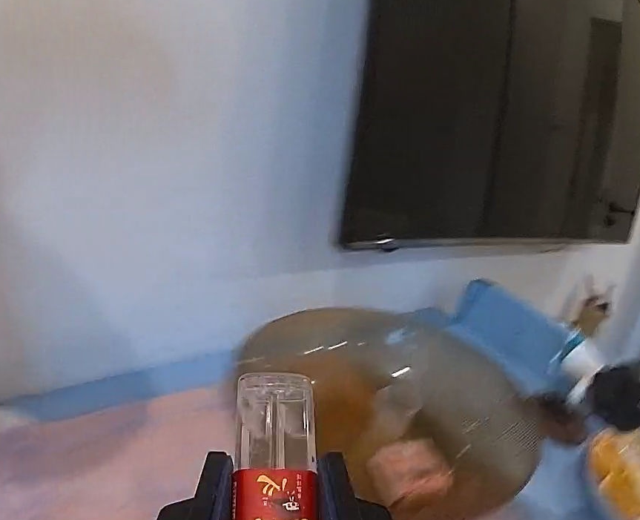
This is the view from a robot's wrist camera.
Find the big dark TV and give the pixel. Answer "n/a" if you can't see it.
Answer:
500,76
